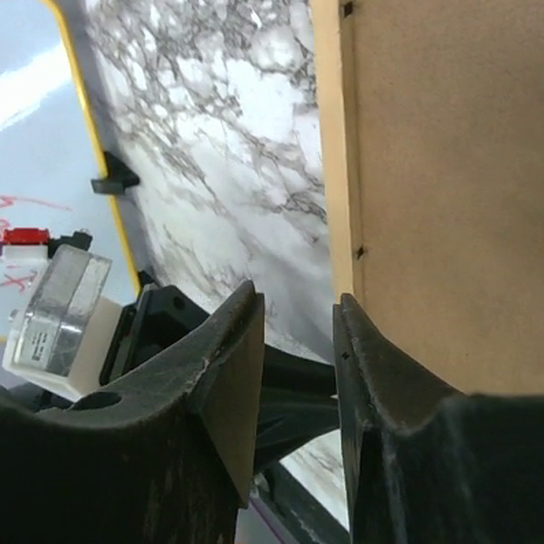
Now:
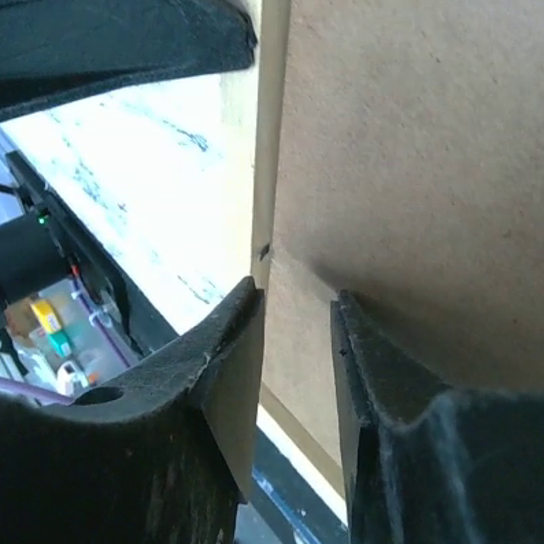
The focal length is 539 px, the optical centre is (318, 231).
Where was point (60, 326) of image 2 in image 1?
hidden
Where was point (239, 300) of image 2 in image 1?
on the gripper
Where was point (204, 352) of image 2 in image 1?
on the gripper
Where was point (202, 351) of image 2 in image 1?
on the gripper
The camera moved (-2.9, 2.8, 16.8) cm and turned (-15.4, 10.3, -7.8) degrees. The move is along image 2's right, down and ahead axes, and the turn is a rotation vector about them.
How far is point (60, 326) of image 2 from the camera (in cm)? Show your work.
Same point in image 1: hidden, so can't triangulate
Depth by eye ≈ 77.8 cm
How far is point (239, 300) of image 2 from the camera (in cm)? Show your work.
Same point in image 1: it moves with the camera, so can't triangulate
Depth by eye ≈ 13.0 cm
